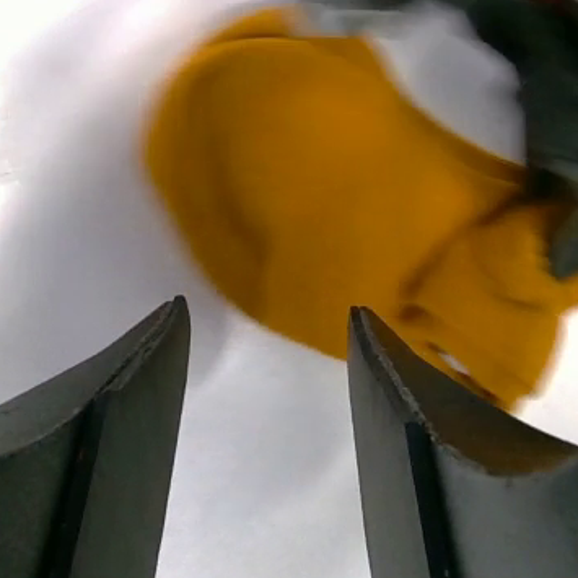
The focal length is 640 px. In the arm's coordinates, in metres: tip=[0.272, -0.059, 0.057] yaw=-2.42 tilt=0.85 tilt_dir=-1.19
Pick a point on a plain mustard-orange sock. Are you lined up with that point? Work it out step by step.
Plain mustard-orange sock: at (315, 192)
Spot straight below the gripper: (217, 284)
Offset right in the picture ≈ 0.031 m
Offset up in the picture ≈ 0.028 m
Picture right, in the arm's axes = (cos(yaw), sin(yaw)) = (cos(-2.42), sin(-2.42)) = (-0.751, -0.661)
Picture up, in the arm's axes = (-sin(yaw), cos(yaw)) = (0.661, -0.751)
Move = offset right × picture right + offset up × picture up = 0.031 × (-0.751, -0.661) + 0.028 × (0.661, -0.751) = (-0.005, -0.042) m
Target = tip + move = (0.272, -0.059) + (-0.005, -0.042) = (0.267, -0.101) m
Distance to move = √((-0.005)² + (-0.042)²) = 0.042 m
Lined up (within 0.02 m)? 0.042 ≥ 0.02, so no
